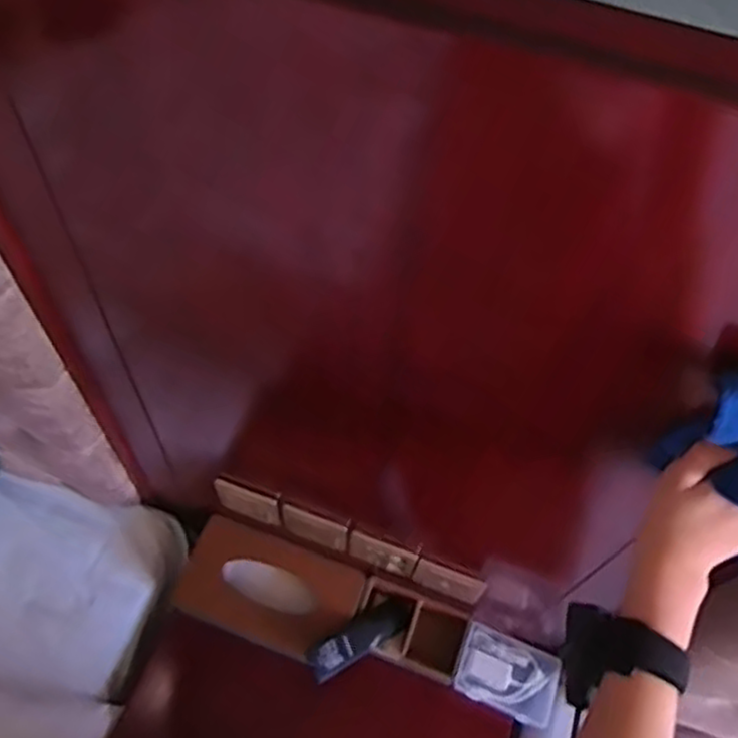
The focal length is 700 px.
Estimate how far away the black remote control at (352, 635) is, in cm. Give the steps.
Opposite edges: (311, 670), (408, 605)
Physical size across the view ≈ 15.8 cm
Apparent size = √((408 - 311)² + (670 - 605)²) = 117 px
Distance = focal length · physical size / apparent size = 700 · 15.8 / 117 = 94.5 cm
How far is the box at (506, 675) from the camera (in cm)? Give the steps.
Opposite edges: (459, 654), (556, 696)
Physical size across the view ≈ 14.5 cm
Apparent size = √((556 - 459)² + (696 - 654)²) = 106 px
Distance = focal length · physical size / apparent size = 700 · 14.5 / 106 = 95.8 cm
